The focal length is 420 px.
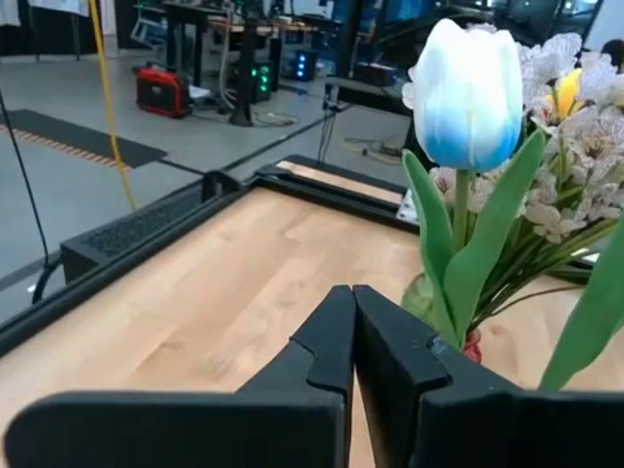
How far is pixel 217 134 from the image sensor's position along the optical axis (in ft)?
14.252

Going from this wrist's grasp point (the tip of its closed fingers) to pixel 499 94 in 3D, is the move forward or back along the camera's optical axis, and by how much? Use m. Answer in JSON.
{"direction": "forward", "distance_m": 0.047}

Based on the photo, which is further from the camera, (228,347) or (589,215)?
(228,347)

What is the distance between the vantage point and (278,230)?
734mm

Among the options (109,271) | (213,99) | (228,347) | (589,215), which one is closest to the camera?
(589,215)

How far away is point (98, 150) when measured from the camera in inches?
135.08

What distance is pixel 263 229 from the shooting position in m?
0.725

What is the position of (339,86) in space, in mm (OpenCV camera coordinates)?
(101, -535, 1533)

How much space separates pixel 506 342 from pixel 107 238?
1.029m

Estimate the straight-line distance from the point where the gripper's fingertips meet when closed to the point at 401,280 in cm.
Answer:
55.9

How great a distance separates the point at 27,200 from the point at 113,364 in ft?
8.865

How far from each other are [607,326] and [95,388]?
40.9 centimetres

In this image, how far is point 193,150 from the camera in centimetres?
383.1

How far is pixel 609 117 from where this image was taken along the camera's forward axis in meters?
0.191

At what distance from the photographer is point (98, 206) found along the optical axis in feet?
8.785

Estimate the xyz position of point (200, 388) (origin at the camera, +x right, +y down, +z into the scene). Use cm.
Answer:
(-11.0, 15.2, 41.3)

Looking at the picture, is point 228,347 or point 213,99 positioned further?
point 213,99

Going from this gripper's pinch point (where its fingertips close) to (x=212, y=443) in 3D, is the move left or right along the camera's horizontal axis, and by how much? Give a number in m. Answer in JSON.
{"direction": "left", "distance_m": 0.019}

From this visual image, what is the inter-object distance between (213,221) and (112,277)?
22.6 centimetres

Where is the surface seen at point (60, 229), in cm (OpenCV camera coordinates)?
(-142.2, -2.5, 236.2)

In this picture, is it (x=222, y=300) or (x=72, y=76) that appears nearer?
(x=222, y=300)

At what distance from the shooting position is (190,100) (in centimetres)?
462.8

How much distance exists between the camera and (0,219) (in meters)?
2.355

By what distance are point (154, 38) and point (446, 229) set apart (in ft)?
19.164

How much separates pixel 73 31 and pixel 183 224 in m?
6.169

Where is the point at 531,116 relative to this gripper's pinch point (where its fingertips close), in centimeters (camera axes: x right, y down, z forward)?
(9.3, -7.6, 8.9)

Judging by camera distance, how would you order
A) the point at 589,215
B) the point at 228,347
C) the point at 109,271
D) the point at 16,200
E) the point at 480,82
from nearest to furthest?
the point at 480,82 < the point at 589,215 < the point at 228,347 < the point at 109,271 < the point at 16,200
